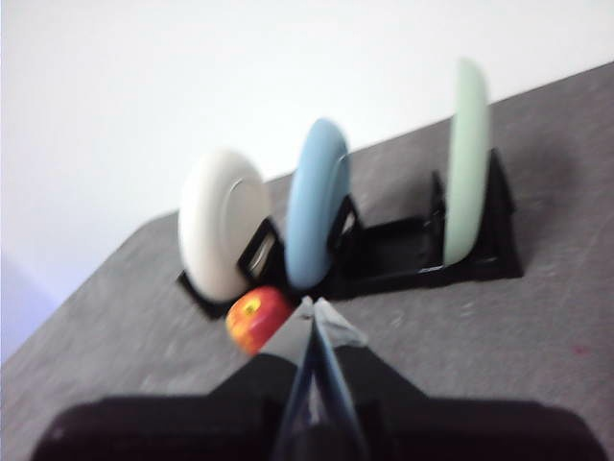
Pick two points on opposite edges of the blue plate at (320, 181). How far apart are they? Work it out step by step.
True size ≈ 17.5 cm
Edge pixels: (294, 287), (335, 125)
Apparent size = √((335 − 294)² + (287 − 125)²) = 167 px
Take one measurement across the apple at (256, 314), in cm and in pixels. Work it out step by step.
True size ≈ 6.7 cm
Edge pixels: (234, 340), (278, 291)
Apparent size = √((278 − 234)² + (340 − 291)²) = 66 px
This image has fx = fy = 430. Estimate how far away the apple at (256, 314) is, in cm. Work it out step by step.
Distance = focal length × true size ÷ apparent size = 430 × 6.7 ÷ 66 = 43.7 cm
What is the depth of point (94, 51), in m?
0.870
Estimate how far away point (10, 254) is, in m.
1.321
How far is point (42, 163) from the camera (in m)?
1.084
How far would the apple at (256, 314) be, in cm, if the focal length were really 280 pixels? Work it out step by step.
Distance = focal length × true size ÷ apparent size = 280 × 6.7 ÷ 66 = 28.4 cm
